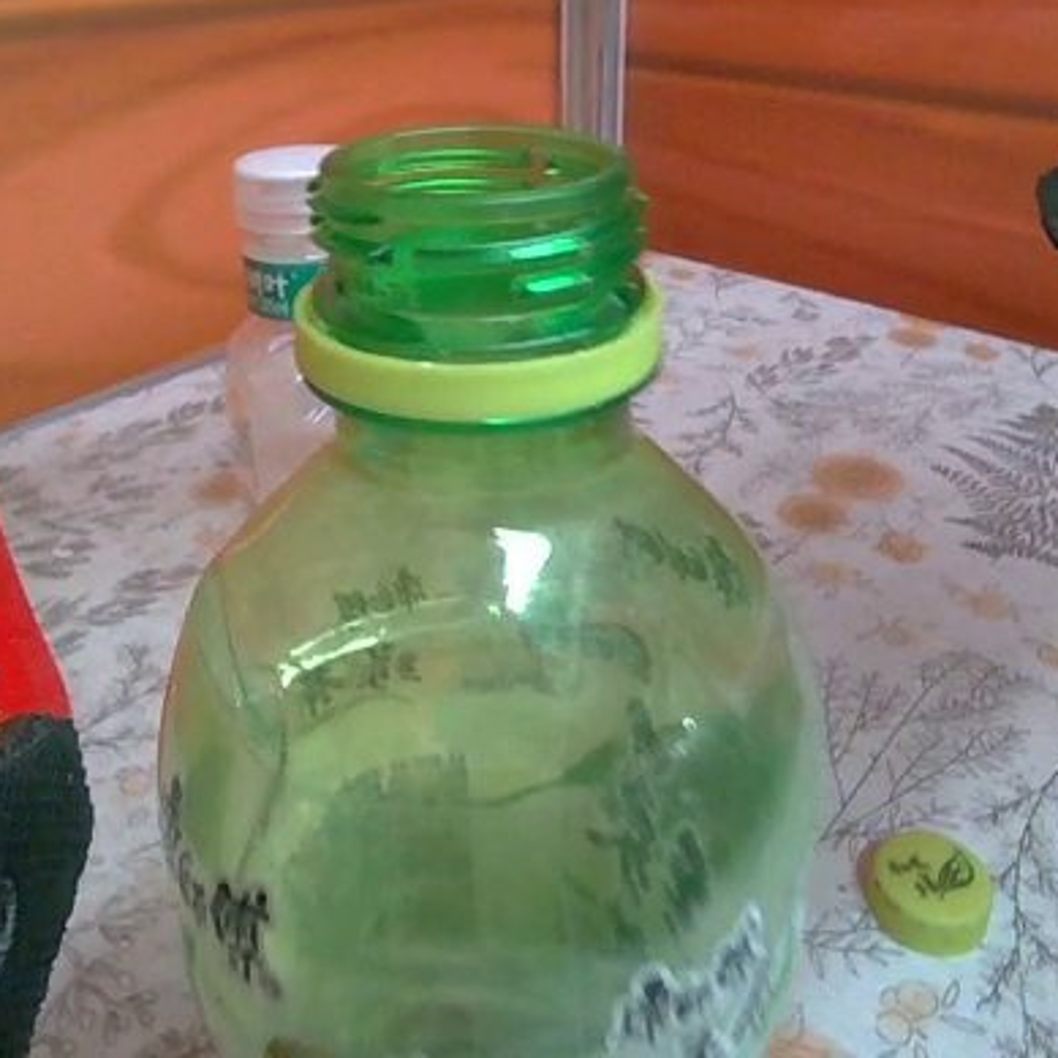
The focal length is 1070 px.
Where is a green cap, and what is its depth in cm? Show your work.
Position in the image: (931, 890)
Edge pixels: (887, 933), (970, 850)
Apparent size = √((970 - 887)² + (933 - 850)²) = 117 px
Real size ≈ 3.1 cm
Depth = focal length · real size / apparent size = 1070 · 3.1 / 117 = 28.4 cm
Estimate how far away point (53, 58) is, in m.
0.52
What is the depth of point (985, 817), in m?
0.30
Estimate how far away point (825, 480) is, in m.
0.47
